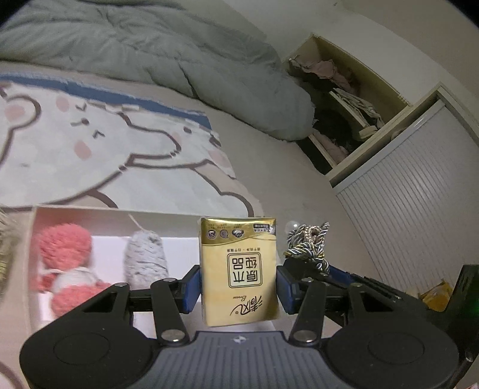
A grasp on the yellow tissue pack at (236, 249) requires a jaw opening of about 0.05 m.
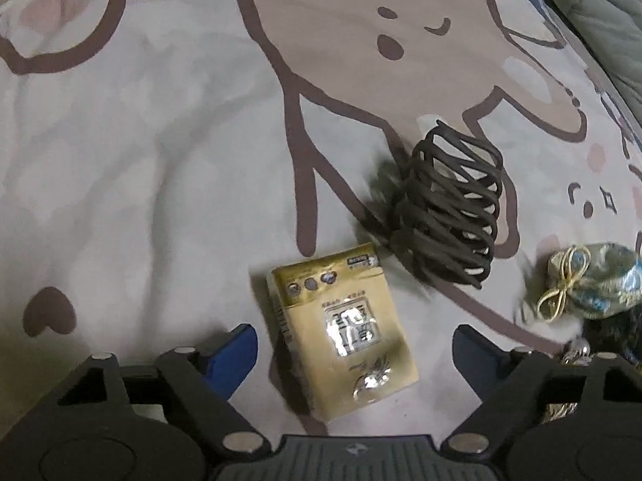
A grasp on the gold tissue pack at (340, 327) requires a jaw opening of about 0.05 m.
